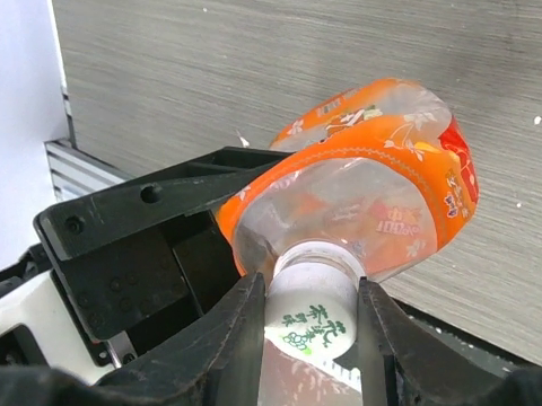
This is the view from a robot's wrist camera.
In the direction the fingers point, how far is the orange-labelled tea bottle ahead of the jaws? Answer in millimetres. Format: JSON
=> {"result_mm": 38}
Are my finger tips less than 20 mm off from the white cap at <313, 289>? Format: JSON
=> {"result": true}
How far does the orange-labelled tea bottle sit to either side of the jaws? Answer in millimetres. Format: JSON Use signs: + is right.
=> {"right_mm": 14}
